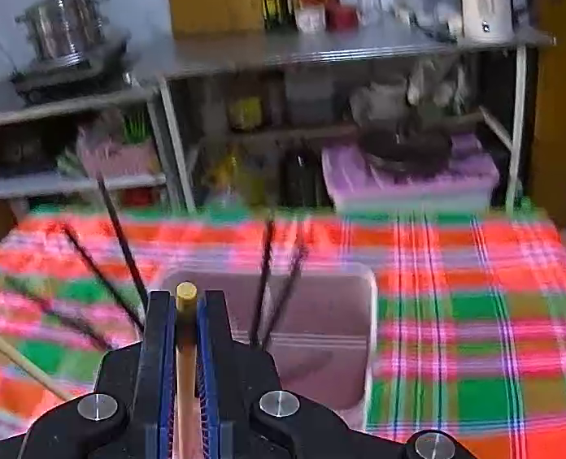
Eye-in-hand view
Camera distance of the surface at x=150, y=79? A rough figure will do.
The depth is 1.2 meters.
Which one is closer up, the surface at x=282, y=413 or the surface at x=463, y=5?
The surface at x=282, y=413, by the look of it.
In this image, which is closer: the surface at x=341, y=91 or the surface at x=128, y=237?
The surface at x=128, y=237, by the look of it.
